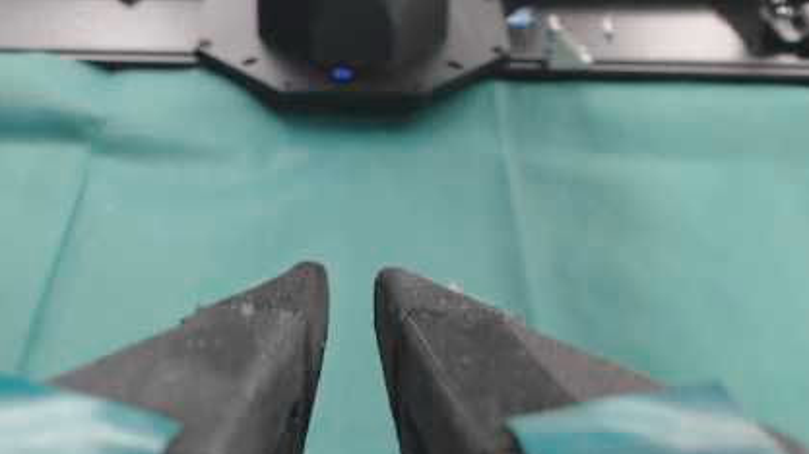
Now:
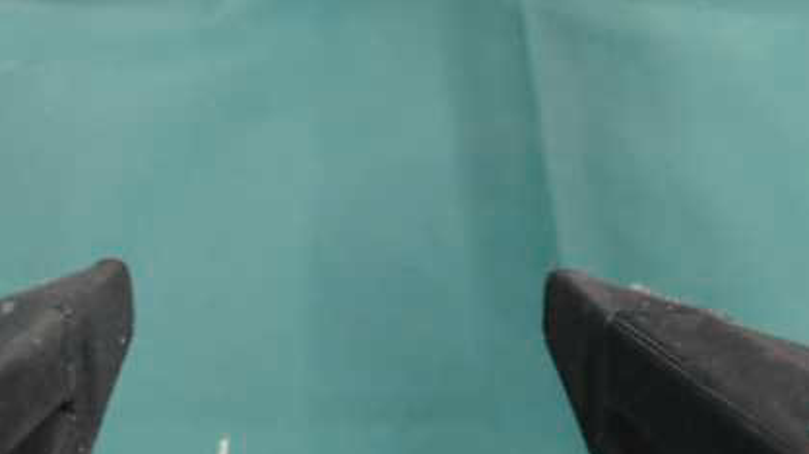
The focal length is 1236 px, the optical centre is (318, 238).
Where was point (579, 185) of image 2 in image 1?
[549, 283]
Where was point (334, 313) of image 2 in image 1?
[363, 371]
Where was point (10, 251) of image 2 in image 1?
[117, 334]
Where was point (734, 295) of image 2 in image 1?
[668, 356]
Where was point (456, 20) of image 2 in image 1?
[453, 170]
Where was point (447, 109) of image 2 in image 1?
[446, 233]
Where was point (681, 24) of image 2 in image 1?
[630, 170]
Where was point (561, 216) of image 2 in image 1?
[535, 304]
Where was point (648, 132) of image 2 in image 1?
[603, 246]
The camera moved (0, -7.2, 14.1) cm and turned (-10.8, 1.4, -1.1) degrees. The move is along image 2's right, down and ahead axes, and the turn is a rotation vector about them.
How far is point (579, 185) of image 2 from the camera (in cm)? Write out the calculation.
Same point in image 1: (549, 283)
Lens distortion: small
Corrected for the turn = (549, 283) rotated by (10.8, -1.4, 1.1) degrees = (521, 53)
Parallax in y = 53 - 185 = -132 px
Pixels from centre = 53 - 238 = -185 px
Depth = (focal length * move down - pixels from centre * move ahead) / parallax = (1236 * (-7.2) - (-185) * 14.1) / (-132) = (-8899.2 - (-2608.5)) / (-132) = -6290.7 / (-132) = 47.7 cm
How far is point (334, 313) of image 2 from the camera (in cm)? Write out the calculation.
Same point in image 1: (363, 371)
Lens distortion: small
Corrected for the turn = (363, 371) rotated by (10.8, -1.4, 1.1) degrees = (332, 138)
Parallax in y = 138 - 313 = -175 px
Pixels from centre = 138 - 238 = -100 px
Depth = (focal length * move down - pixels from centre * move ahead) / parallax = (1236 * (-7.2) - (-100) * 14.1) / (-175) = (-8899.2 - (-1410)) / (-175) = -7489.2 / (-175) = 42.8 cm
